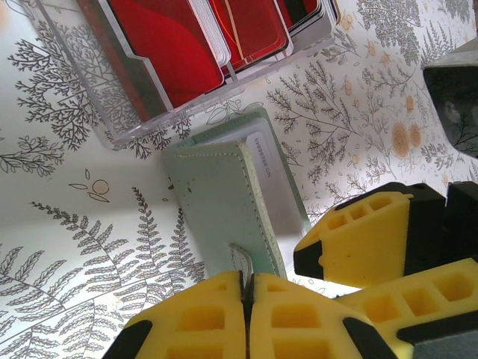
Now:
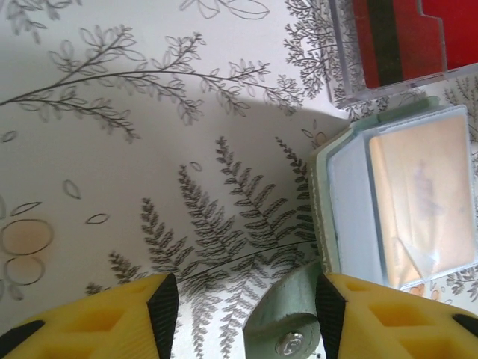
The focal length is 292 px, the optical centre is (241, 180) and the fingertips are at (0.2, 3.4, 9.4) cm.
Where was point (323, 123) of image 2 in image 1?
[98, 169]
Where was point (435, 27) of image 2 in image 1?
[144, 67]
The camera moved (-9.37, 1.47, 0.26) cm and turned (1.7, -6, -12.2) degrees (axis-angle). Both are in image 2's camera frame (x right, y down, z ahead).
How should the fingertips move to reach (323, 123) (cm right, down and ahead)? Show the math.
In image 1: (98, 169)
Lens distortion: small
Without the rotation = (98, 169) rotated by (-1.7, 6, 12.2) degrees = (139, 152)
Parallax in x = 139 − 323 = -184 px
Pixels from centre = 139 − 241 = -102 px
Depth = (focal length × move right − pixels from centre × move ahead) / parallax = (292 × (-9.37) − (-102) × 0.26) / (-184) = (-2736.04 − (-26.52)) / (-184) = -2709.52 / (-184) = 14.7 cm
Right of the camera = (x − centre x) × depth / focal length = (323 − 241) × 14.7 / 292 = 4.1 cm
Down from the camera = (y − centre y) × depth / focal length = (123 − 180) × 14.7 / 292 = -2.9 cm
Offset = (right, down, depth) − fingertips = (4.1, -2.9, 14.7) − (0.2, 3.4, 9.4) = (3.9, -6.3, 5.3) cm
Is that point where the fingertips would close? no
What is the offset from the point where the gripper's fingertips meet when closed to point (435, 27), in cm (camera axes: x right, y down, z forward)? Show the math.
In image 1: (144, 67)
Lens distortion: small
Without the rotation = (144, 67) rotated by (-1.7, 6, 12.2) degrees = (202, 65)
Parallax in x = 202 − 435 = -233 px
Pixels from centre = 202 − 241 = -39 px
Depth = (focal length × move right − pixels from centre × move ahead) / parallax = (292 × (-9.37) − (-39) × 0.26) / (-233) = (-2736.04 − (-10.14)) / (-233) = -2725.9 / (-233) = 11.7 cm
Right of the camera = (x − centre x) × depth / focal length = (435 − 241) × 11.7 / 292 = 7.8 cm
Down from the camera = (y − centre y) × depth / focal length = (27 − 180) × 11.7 / 292 = -6.1 cm
Offset = (right, down, depth) − fingertips = (7.8, -6.1, 11.7) − (0.2, 3.4, 9.4) = (7.6, -9.5, 2.3) cm
Is that point where the fingertips would close? no
